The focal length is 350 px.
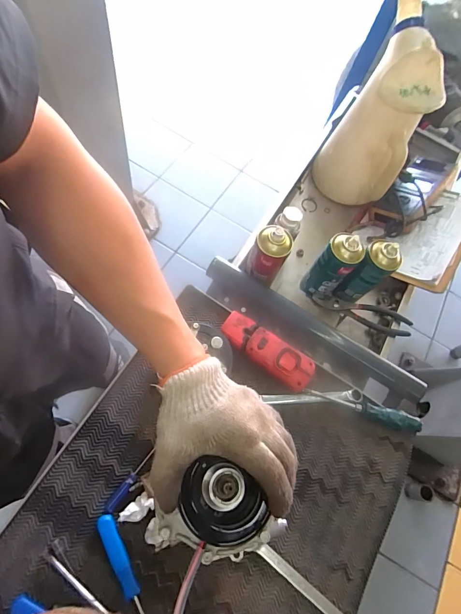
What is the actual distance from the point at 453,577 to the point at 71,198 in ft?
5.472

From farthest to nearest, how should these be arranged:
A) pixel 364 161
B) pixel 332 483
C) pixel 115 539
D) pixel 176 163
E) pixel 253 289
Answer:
pixel 176 163
pixel 364 161
pixel 253 289
pixel 332 483
pixel 115 539

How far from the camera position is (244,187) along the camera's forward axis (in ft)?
6.231

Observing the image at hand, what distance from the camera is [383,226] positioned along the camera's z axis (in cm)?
79.4

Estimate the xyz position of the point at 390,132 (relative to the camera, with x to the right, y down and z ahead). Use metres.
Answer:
(0.309, -0.339, 0.676)

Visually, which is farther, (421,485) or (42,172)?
(421,485)

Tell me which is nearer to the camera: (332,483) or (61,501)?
(61,501)

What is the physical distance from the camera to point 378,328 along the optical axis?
67.4 centimetres

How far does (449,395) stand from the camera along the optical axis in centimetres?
130.5

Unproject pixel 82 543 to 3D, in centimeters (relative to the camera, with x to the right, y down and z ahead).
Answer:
(-19.2, 30.9, 45.6)

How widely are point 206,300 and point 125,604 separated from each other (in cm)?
41.7

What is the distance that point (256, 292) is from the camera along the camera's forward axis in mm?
660

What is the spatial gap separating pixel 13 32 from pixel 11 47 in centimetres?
1.1

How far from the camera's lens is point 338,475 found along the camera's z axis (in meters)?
0.522

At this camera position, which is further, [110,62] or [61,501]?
[110,62]

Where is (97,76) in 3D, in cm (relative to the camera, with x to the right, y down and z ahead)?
(-33.1, -57.4, 86.9)

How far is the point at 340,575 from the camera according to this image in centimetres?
47.9

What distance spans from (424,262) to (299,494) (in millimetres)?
521

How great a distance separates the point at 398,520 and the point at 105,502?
4.102ft

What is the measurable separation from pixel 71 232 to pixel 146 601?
0.461 metres

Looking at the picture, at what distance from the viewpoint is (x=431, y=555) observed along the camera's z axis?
49.23 inches

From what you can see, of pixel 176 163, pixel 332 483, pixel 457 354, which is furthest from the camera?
pixel 176 163

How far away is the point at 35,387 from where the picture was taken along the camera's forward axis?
422 mm
